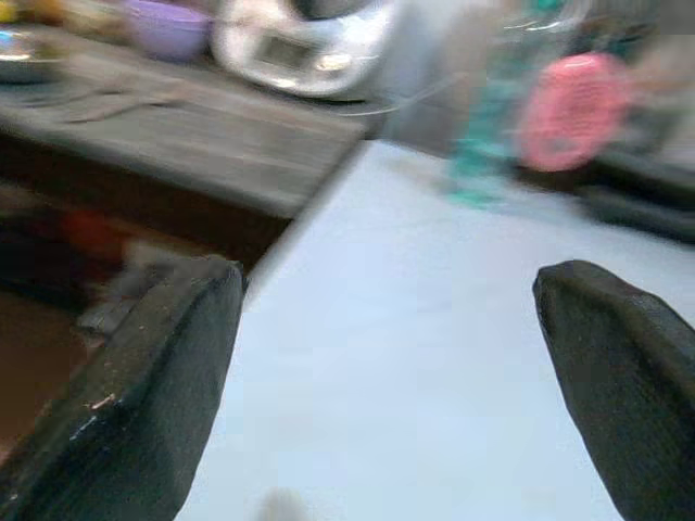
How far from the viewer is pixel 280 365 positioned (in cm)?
20.6

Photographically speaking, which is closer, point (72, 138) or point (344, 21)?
point (72, 138)

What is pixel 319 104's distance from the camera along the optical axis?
74.8 cm

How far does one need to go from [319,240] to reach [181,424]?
0.880ft

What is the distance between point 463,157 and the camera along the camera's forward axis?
0.47 m

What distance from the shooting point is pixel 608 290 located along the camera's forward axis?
0.260ft

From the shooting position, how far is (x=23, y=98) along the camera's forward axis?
1.474 ft

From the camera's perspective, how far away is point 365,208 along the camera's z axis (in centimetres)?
41.4

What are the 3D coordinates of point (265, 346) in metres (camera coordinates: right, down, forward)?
(-0.040, 0.046, 0.215)

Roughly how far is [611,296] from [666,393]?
0.77 inches

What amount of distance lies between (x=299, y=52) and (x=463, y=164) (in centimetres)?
41.2

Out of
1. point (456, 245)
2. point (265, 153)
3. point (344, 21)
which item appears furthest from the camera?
point (344, 21)

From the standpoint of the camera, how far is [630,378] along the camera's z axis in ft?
0.23

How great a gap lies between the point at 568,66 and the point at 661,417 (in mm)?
580

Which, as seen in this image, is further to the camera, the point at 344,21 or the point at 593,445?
the point at 344,21

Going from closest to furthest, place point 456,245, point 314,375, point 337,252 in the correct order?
point 314,375, point 337,252, point 456,245

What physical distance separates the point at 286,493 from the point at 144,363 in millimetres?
115

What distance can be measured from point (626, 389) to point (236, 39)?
833 millimetres

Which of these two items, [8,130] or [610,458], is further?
[8,130]

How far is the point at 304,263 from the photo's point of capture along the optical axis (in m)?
0.30

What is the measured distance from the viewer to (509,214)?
506 millimetres

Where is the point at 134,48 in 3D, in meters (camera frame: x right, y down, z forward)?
(-0.392, -0.374, 0.803)

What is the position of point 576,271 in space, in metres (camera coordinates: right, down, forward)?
(0.047, 0.004, 0.091)
